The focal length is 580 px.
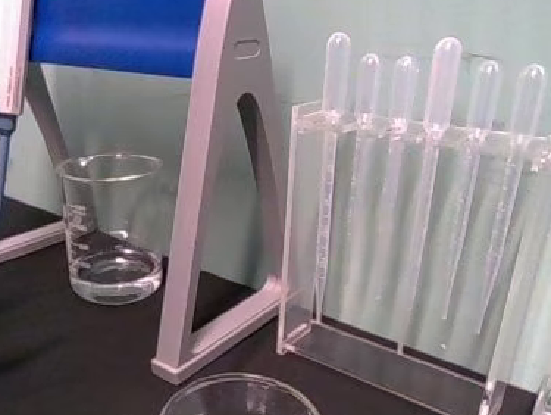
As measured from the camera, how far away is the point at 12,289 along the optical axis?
50.9 centimetres

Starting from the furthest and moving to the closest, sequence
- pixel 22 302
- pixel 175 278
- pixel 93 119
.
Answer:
pixel 93 119 → pixel 22 302 → pixel 175 278

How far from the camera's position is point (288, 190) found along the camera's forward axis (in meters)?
0.400

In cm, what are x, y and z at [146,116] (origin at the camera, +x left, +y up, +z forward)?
(12.9, 8.9, 57.3)

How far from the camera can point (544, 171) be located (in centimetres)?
31.8

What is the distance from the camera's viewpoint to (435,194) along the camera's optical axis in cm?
41.1

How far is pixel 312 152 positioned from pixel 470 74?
0.109 m

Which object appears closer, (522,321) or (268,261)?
(522,321)

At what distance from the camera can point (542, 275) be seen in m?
0.395

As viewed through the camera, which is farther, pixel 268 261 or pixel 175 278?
pixel 268 261

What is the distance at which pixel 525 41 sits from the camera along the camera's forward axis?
368 mm

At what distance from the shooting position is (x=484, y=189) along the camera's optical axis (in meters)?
0.394

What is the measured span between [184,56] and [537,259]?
0.852 ft

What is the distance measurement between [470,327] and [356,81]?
194mm

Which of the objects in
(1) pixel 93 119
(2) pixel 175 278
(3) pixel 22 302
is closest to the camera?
(2) pixel 175 278

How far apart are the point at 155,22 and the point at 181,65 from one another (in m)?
0.040

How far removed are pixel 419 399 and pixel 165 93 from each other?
34.8 cm

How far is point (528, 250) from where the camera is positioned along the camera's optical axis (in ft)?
1.101

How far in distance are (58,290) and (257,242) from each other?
0.623 ft

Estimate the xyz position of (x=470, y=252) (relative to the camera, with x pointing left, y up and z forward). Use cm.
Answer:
(-13.2, -3.2, 41.2)

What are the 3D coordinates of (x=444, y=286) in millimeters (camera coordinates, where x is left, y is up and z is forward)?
(-120, -57, 429)

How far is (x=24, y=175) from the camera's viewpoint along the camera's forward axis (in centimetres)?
72.3

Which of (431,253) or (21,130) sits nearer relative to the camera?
(431,253)
